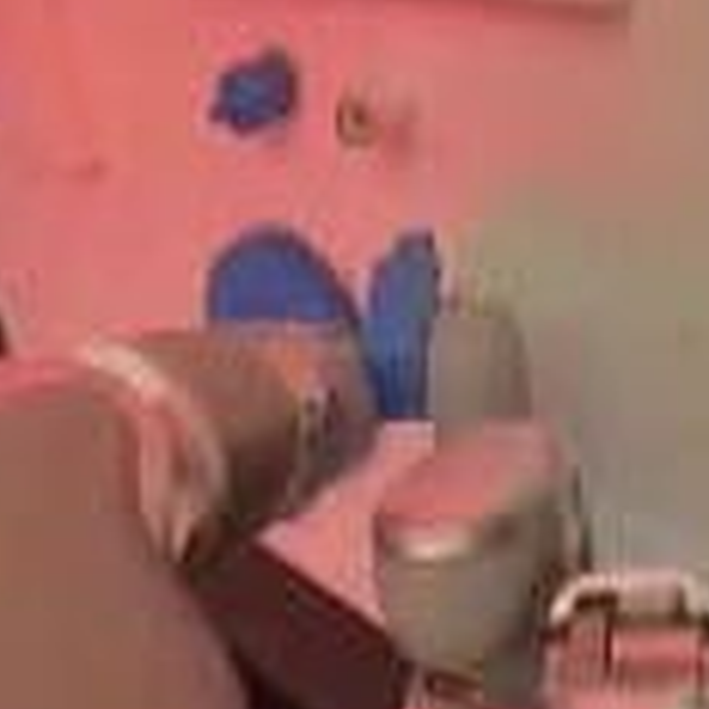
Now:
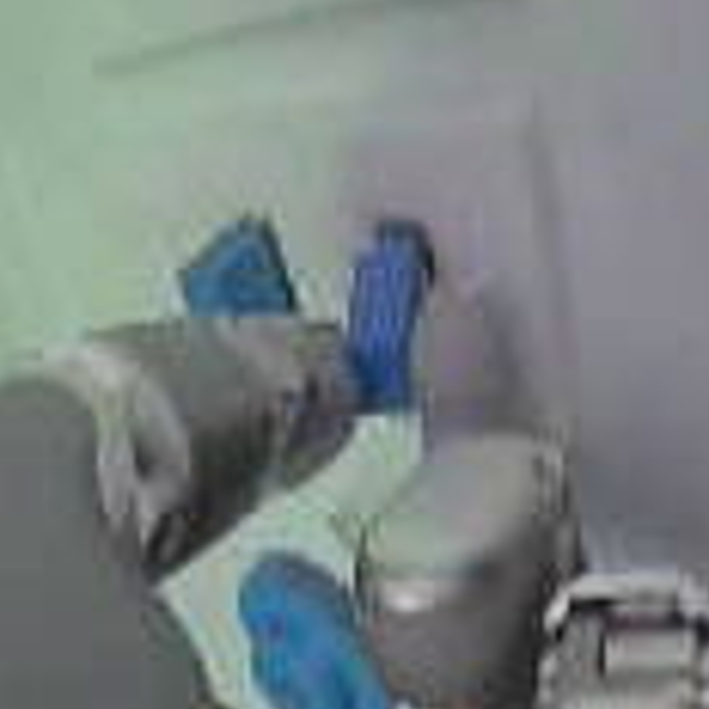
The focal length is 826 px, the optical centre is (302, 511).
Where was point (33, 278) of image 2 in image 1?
out of view
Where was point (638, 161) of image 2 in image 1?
out of view
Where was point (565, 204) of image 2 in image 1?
out of view
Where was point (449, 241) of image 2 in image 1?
out of view
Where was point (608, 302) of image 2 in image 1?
out of view
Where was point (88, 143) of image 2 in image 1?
out of view
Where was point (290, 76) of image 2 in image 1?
out of view
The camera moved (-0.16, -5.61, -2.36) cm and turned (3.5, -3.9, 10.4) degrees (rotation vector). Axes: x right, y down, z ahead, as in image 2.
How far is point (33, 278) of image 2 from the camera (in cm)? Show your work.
Match in image 1: out of view, so can't triangulate
Depth by eye: about 24.3 cm
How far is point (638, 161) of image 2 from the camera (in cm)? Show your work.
Match in image 1: out of view, so can't triangulate
Depth by eye: about 10.7 cm
